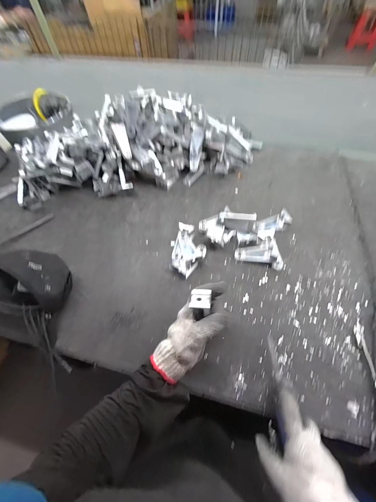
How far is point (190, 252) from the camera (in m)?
0.515
